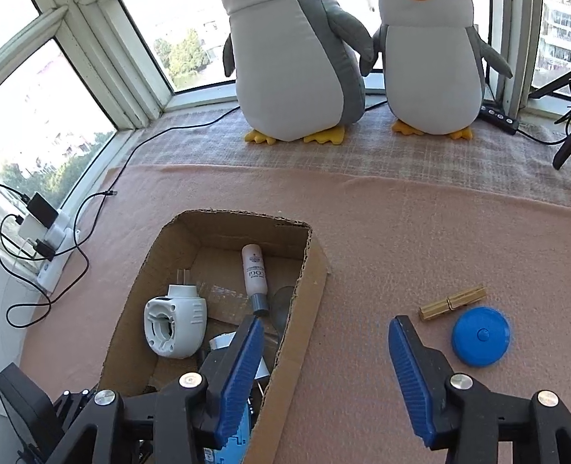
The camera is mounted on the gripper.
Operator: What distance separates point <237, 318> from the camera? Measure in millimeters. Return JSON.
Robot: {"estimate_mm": 276}
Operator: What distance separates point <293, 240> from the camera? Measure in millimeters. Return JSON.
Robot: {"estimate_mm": 267}
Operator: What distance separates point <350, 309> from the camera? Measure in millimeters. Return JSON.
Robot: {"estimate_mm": 255}
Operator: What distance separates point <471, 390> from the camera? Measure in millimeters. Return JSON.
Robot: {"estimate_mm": 62}
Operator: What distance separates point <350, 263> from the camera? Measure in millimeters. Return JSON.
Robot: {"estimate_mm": 279}
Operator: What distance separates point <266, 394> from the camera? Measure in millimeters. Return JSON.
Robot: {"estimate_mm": 174}
